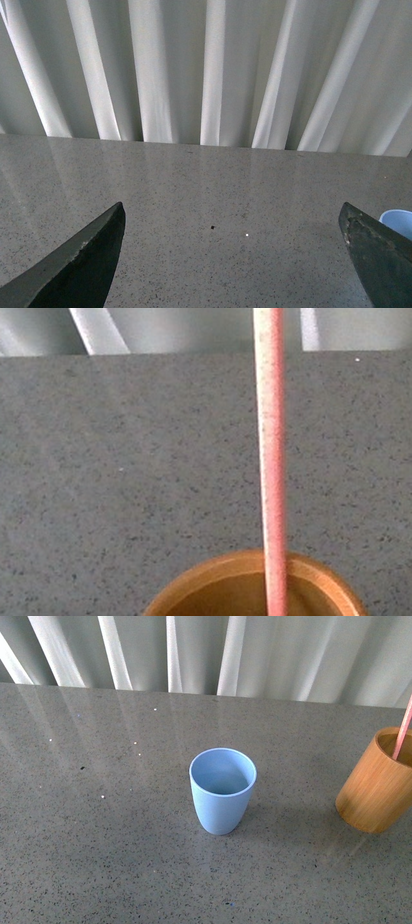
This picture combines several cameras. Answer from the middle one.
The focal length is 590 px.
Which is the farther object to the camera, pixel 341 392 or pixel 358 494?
pixel 341 392

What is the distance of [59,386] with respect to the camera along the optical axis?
55.4cm

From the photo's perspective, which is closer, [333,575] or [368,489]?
[333,575]

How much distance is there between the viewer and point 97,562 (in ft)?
1.306

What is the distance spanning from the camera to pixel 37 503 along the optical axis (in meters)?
0.454

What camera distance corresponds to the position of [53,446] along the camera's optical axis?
49.8 cm

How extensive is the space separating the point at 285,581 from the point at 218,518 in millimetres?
199

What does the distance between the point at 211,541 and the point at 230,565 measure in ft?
0.582

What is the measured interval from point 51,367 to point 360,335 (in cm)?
28.8

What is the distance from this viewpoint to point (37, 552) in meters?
0.419

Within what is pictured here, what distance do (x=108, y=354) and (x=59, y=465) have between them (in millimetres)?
141

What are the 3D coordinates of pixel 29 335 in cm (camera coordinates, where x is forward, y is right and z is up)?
(58.3, -16.3, 11.8)

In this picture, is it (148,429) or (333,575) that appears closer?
(333,575)

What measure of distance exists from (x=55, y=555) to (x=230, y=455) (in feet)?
0.466

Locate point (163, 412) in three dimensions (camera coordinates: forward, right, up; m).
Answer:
(0.493, -0.033, 0.039)

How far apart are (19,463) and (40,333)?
0.153m

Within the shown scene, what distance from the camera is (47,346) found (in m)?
0.594

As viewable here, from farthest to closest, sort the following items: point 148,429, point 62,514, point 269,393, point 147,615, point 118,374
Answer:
point 118,374 > point 148,429 > point 62,514 > point 147,615 > point 269,393

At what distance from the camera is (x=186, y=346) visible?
548 millimetres

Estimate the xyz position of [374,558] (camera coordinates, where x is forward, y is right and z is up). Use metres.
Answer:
(0.344, 0.103, -0.059)

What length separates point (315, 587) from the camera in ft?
0.643

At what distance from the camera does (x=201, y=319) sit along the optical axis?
528mm

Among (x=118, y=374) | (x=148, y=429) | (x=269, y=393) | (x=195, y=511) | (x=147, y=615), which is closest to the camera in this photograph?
(x=269, y=393)
